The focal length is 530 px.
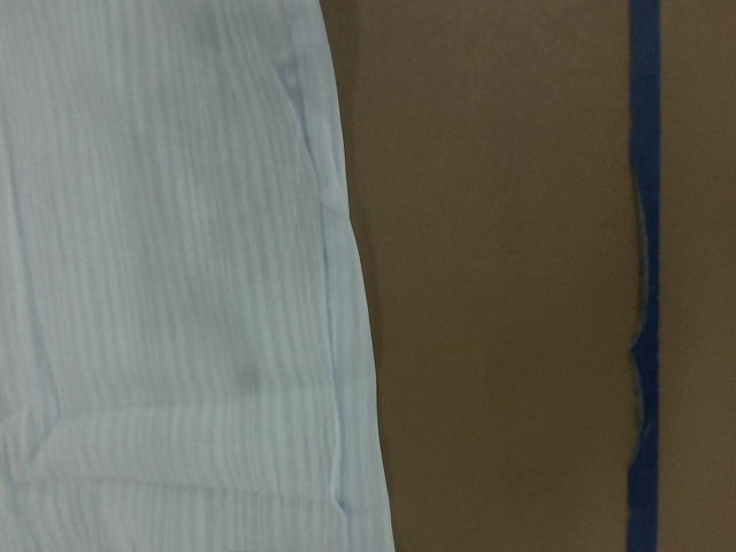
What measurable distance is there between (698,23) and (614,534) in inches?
6.78

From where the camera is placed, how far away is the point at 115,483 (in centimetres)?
20.0

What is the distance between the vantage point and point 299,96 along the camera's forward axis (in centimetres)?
18.7

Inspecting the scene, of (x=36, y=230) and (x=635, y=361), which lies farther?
(x=36, y=230)

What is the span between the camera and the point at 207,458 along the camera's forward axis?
195 mm

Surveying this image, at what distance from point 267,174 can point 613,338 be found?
132 millimetres

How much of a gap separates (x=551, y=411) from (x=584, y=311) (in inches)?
1.42

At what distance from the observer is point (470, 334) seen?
7.25 inches

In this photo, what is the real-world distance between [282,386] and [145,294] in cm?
6.1

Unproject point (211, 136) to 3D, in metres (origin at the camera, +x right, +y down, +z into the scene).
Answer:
(-0.057, -0.050, 0.192)

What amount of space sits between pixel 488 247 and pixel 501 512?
0.092 meters

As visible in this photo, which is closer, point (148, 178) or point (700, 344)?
point (700, 344)

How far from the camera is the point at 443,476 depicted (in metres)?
0.187

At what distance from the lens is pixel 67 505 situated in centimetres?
20.3

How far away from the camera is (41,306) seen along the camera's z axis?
0.664 ft

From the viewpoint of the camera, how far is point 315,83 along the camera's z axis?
0.186 metres

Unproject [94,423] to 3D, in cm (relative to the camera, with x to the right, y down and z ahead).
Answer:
(-10.4, 5.6, 20.0)

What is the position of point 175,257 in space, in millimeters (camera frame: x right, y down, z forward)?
(-71, -6, 195)

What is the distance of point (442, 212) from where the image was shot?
0.603 ft

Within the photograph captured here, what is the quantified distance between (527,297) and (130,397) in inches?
5.87
